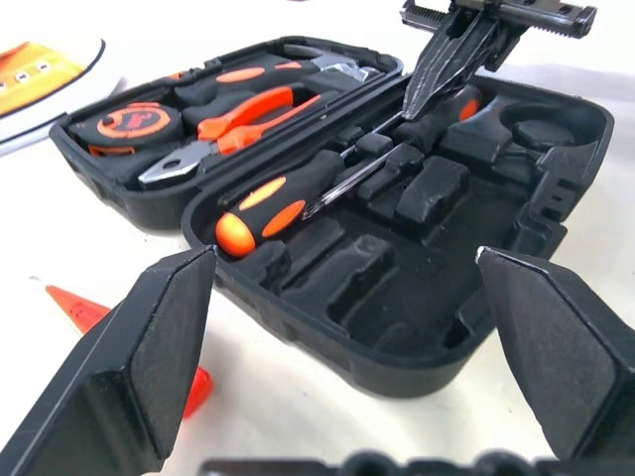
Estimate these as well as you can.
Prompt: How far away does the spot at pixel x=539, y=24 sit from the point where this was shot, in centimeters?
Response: Roughly 19.8 centimeters from the viewpoint.

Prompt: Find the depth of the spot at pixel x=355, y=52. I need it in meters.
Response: It's roughly 0.337 meters from the lens.

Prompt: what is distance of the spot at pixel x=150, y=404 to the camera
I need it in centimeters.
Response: It's roughly 6.4 centimeters from the lens.

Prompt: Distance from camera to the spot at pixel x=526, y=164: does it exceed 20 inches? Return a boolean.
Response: False

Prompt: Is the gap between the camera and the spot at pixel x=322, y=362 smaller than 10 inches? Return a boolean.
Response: True

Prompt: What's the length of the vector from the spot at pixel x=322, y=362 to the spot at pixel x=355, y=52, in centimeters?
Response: It's about 28.1 centimeters.

